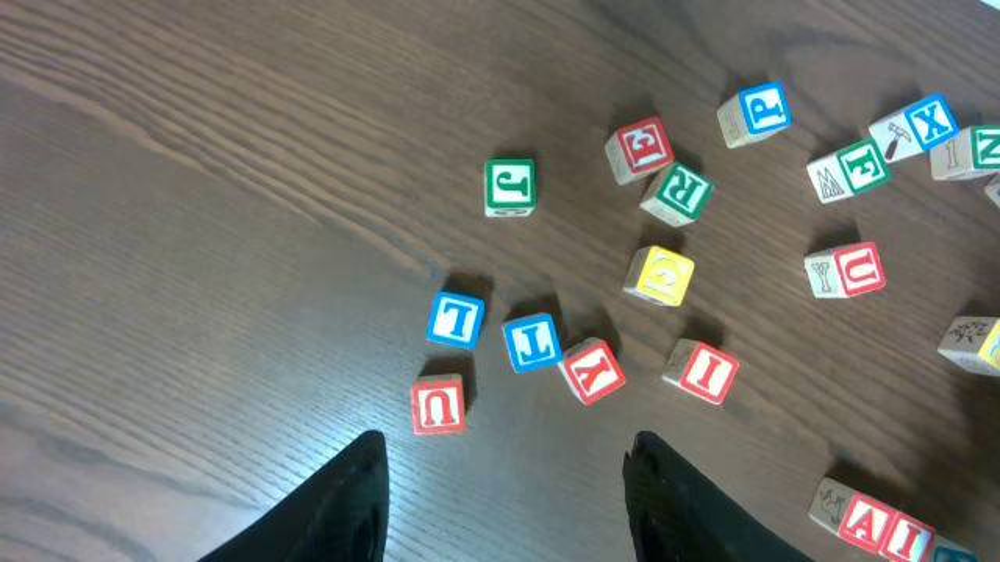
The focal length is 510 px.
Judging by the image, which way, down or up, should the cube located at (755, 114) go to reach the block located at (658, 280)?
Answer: down
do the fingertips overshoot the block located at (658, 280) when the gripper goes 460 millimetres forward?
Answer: yes
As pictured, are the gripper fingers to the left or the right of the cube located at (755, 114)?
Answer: left
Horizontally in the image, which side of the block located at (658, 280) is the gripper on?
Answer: left
